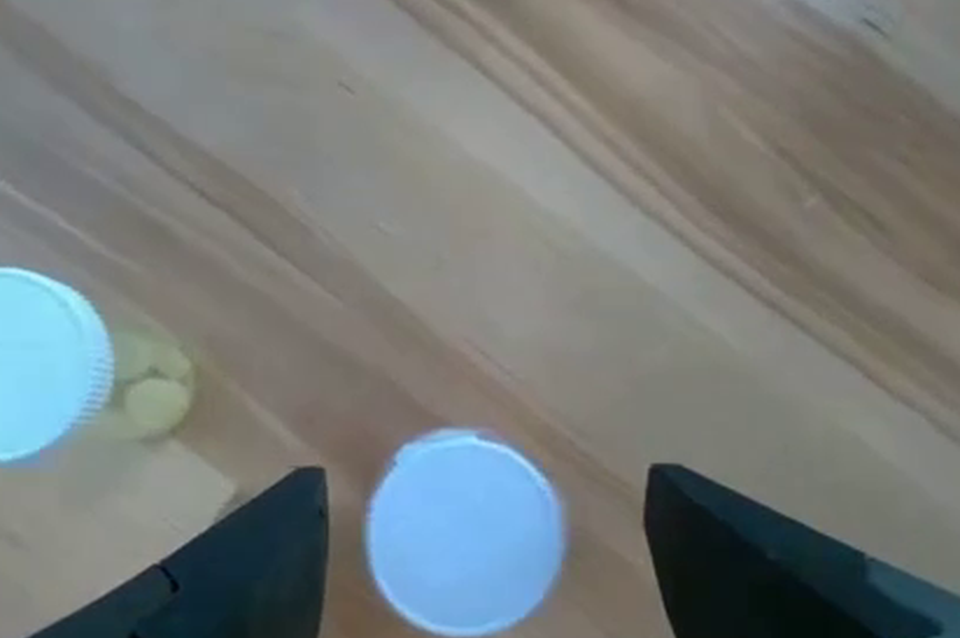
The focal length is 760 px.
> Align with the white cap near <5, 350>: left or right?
left
